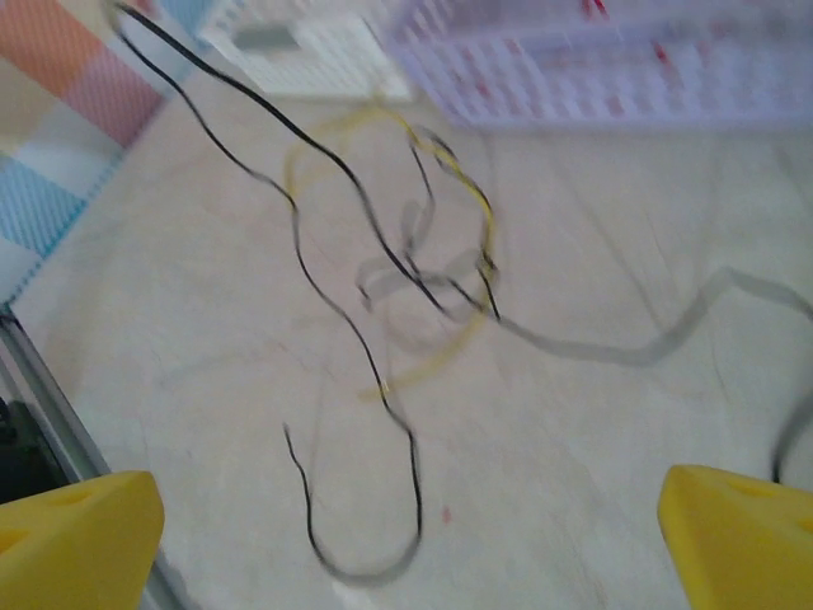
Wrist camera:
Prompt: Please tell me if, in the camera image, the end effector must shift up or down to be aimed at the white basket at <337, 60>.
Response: Up.

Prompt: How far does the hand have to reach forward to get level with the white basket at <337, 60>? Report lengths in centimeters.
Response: ~34.7 cm.

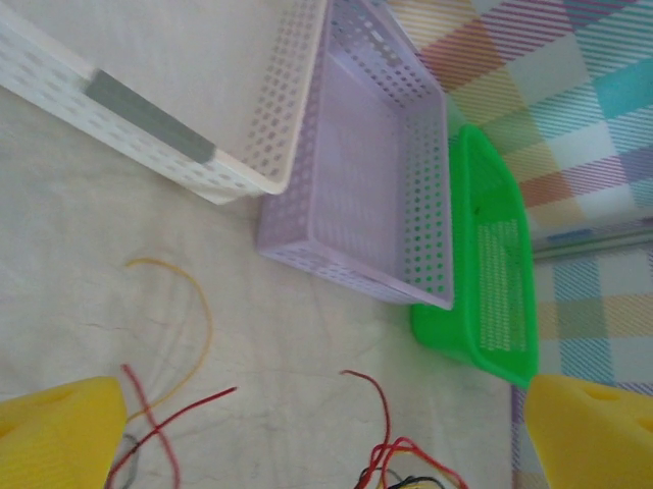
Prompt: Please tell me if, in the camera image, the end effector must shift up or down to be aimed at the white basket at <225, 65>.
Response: Up.

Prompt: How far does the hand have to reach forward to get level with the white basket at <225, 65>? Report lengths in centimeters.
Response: ~36.4 cm.

